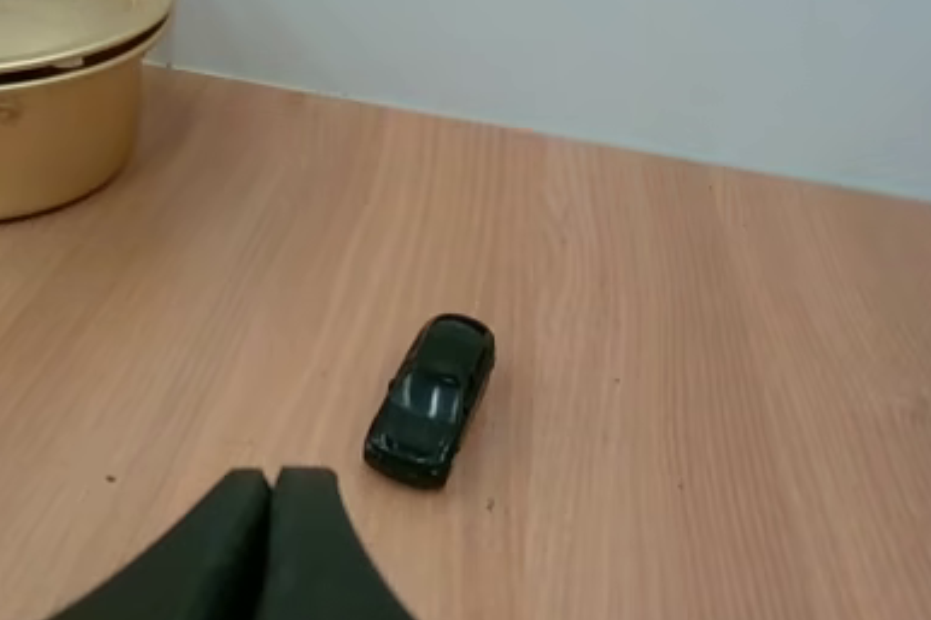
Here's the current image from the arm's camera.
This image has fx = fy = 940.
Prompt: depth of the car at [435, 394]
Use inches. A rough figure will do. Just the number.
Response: 11

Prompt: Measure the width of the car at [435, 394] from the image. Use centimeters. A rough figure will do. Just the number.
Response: 3

